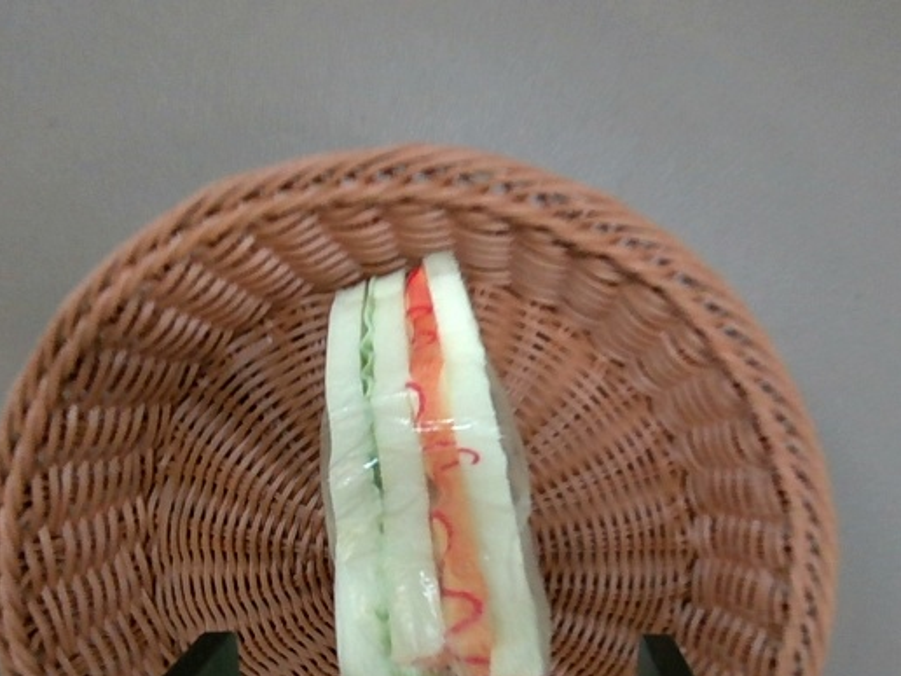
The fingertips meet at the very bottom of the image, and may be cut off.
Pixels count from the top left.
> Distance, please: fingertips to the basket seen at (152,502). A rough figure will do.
17 centimeters
